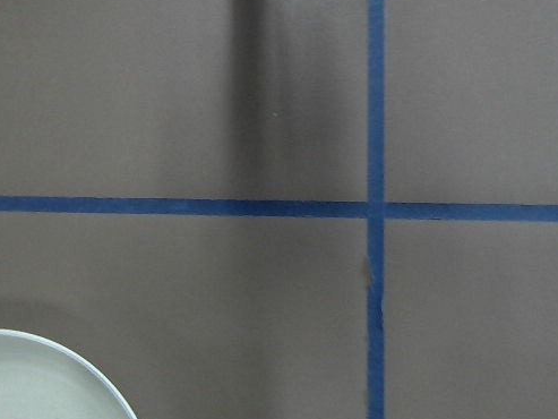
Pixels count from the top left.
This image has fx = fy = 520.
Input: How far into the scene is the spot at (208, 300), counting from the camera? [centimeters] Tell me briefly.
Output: The camera sees the spot at (208, 300) at a depth of 32.4 centimeters.
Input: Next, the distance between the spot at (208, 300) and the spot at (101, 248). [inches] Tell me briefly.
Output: Going straight from the spot at (208, 300) to the spot at (101, 248) covers 3.0 inches.
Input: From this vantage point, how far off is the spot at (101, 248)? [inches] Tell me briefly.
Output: The camera is separated from the spot at (101, 248) by 12.9 inches.
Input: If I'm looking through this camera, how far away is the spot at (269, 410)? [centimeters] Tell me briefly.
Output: In this image, the depth of the spot at (269, 410) is roughly 32.0 centimeters.
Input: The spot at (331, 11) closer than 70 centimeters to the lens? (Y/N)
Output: Y
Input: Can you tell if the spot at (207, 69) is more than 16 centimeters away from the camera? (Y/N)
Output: Y
